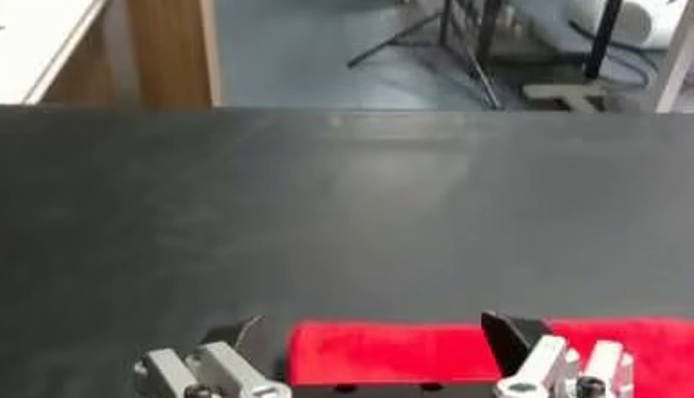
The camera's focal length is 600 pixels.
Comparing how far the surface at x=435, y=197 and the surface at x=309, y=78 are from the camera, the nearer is the surface at x=435, y=197.
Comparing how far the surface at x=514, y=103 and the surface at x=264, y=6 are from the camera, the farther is the surface at x=264, y=6.
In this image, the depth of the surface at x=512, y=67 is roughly 2.4 meters.
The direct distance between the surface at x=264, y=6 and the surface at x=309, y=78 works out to 0.8 meters.
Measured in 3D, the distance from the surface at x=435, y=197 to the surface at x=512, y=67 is 2.2 meters.
